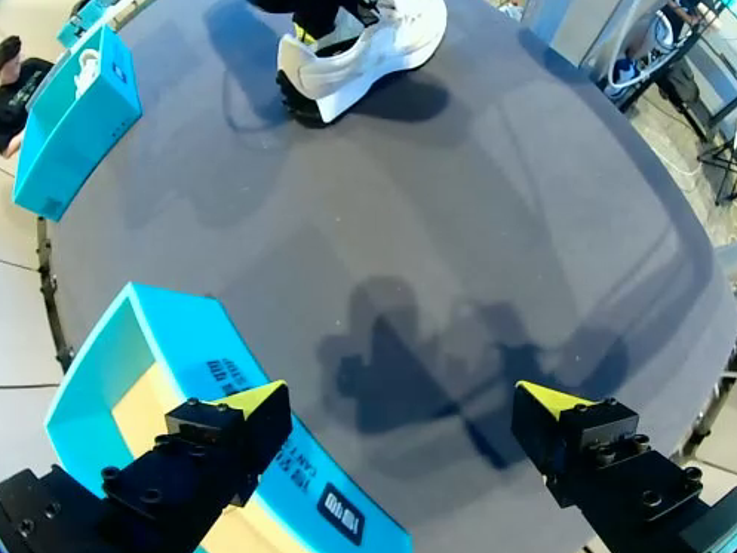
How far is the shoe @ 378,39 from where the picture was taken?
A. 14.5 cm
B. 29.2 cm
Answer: B.
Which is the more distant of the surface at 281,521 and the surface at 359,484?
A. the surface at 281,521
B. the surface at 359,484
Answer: B.
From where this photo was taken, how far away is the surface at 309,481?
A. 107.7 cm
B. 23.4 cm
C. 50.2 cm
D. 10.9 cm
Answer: B.
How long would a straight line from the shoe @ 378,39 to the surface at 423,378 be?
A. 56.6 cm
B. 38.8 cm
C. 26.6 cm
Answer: B.
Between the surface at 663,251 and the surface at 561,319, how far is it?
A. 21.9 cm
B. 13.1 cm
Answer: A.
